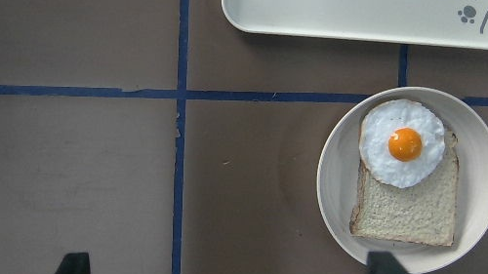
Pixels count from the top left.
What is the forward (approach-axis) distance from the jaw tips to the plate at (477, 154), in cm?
31.8
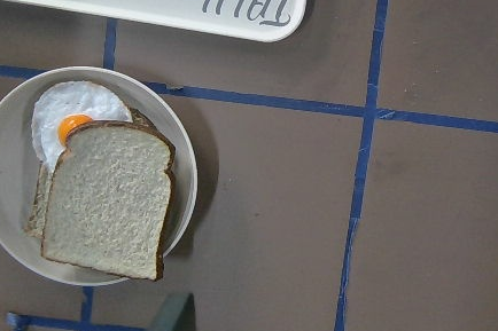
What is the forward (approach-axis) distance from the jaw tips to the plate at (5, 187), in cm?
32.2
